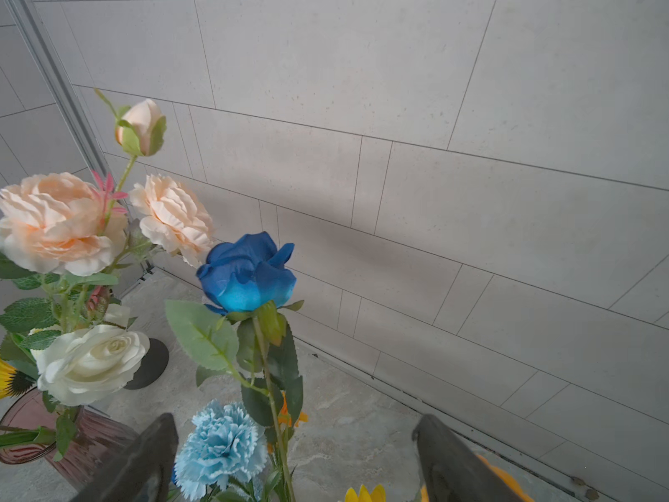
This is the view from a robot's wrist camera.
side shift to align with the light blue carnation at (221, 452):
2.1 inches to the left
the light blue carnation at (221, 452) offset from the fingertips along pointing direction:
2.3 inches
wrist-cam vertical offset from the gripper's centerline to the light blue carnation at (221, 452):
4.4 inches down
